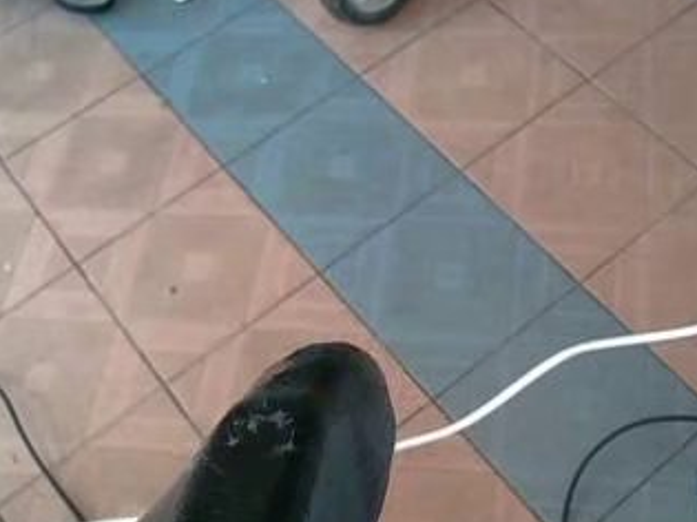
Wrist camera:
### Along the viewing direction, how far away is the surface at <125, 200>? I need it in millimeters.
around 1064 millimeters

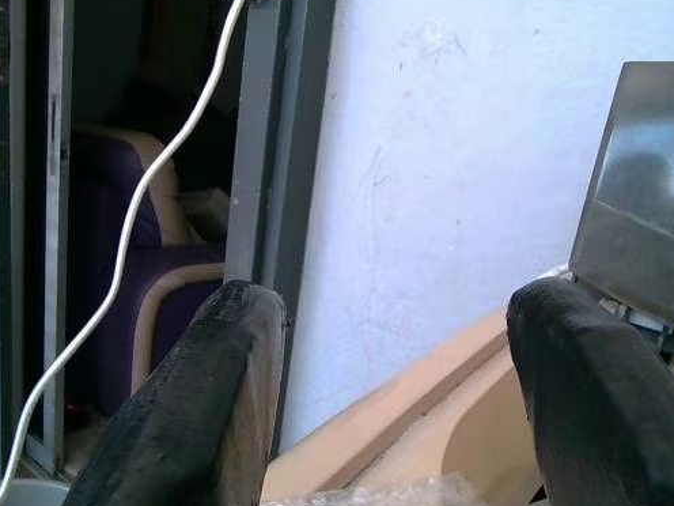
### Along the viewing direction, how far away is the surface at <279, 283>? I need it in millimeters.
around 694 millimeters

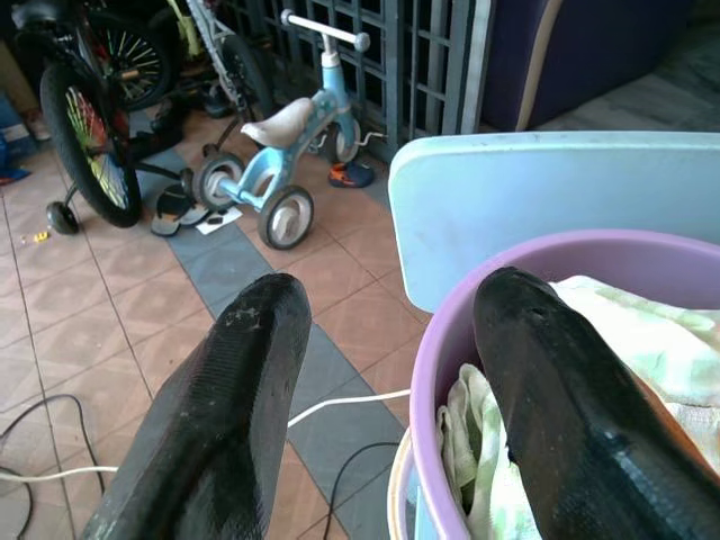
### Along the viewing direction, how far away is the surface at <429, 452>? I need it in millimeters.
around 255 millimeters

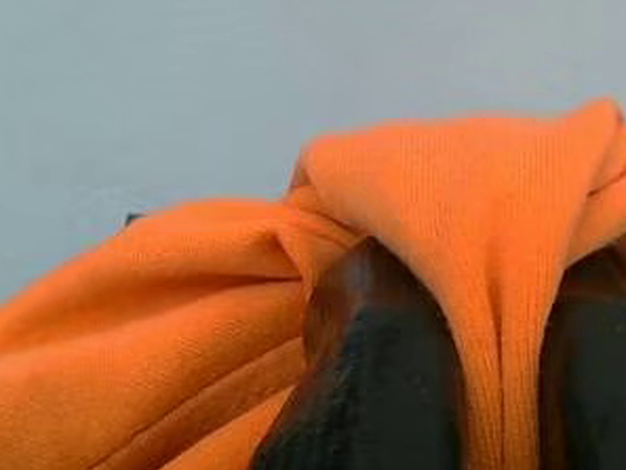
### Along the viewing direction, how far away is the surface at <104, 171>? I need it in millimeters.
around 569 millimeters

